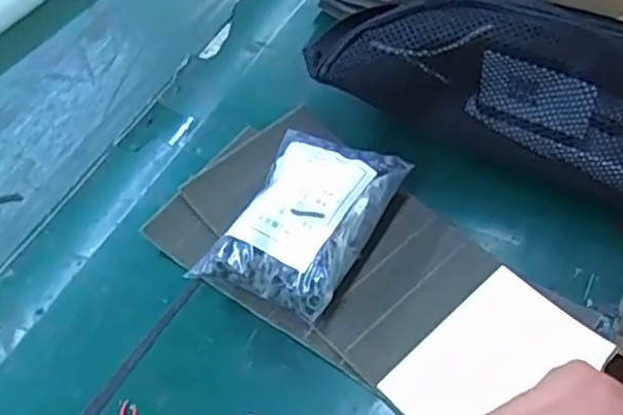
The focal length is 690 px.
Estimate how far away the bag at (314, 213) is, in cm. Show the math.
Endpoints: (190, 275), (411, 165)
Physical span ≈ 17.1 cm
Span in pixels = √((411 − 190)² + (275 − 165)²) = 247 px
Distance = focal length × physical span / span in pixels = 690 × 17.1 / 247 = 47.8 cm
